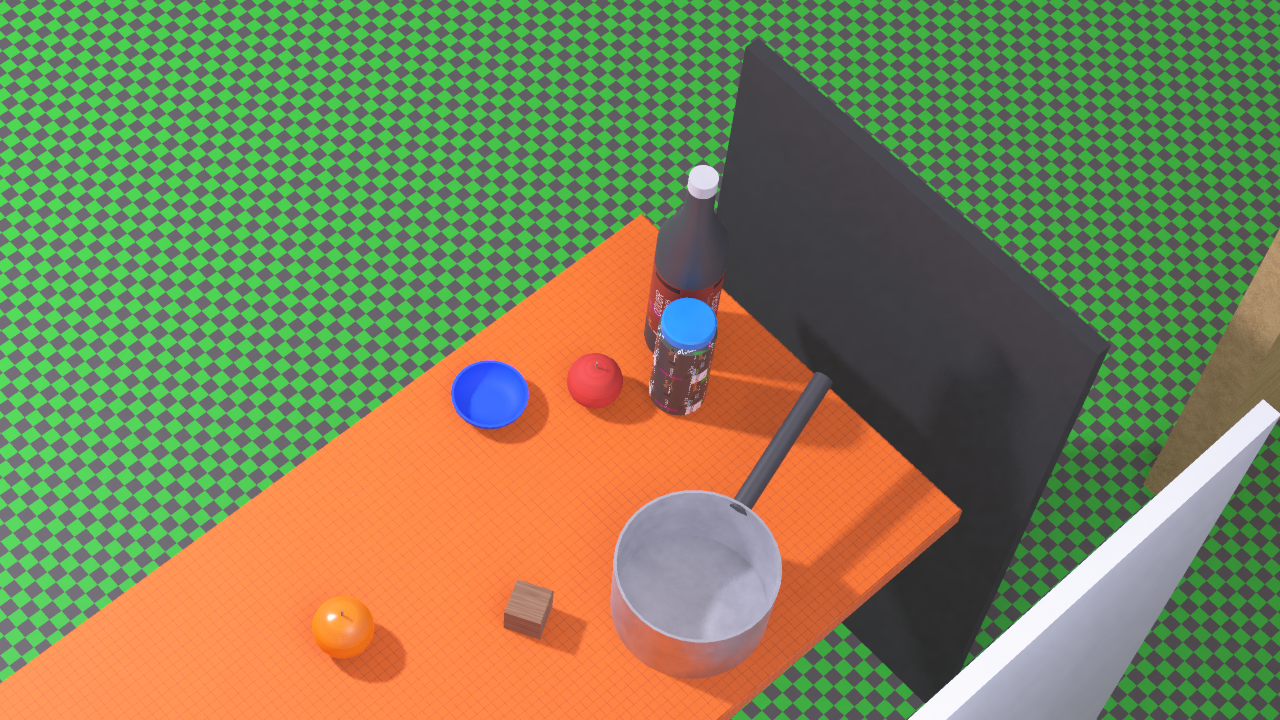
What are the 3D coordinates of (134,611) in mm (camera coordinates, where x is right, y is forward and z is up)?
(-515, 2444, -256)

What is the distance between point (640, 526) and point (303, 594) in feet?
1.16

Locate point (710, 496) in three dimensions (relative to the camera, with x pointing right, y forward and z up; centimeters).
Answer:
(7.2, 245.8, -14.0)

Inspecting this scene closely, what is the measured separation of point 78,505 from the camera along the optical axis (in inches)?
132.50

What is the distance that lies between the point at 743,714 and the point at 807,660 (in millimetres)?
123

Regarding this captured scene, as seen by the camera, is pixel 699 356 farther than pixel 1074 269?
No

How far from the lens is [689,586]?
2.50 m

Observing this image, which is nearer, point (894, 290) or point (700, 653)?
point (700, 653)

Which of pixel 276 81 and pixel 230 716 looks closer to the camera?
pixel 230 716

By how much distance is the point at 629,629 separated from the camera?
2.42m

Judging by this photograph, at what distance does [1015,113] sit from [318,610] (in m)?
1.82

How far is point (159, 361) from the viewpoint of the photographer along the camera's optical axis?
3495mm

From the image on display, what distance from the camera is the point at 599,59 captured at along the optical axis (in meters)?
3.84

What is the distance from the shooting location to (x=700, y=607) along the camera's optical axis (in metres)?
2.49

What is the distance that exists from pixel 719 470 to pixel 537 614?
0.908ft

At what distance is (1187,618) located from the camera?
11.156 ft

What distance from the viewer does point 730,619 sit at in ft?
8.15
